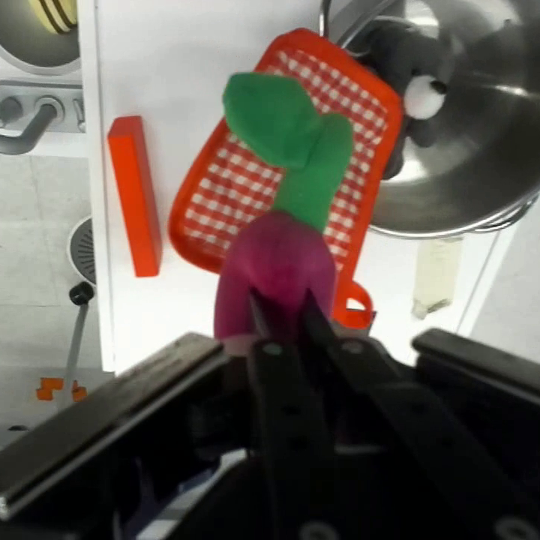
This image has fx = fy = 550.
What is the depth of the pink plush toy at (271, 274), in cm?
17.3
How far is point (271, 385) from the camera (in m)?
0.106
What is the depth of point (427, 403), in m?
0.100
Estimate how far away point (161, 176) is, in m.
0.324
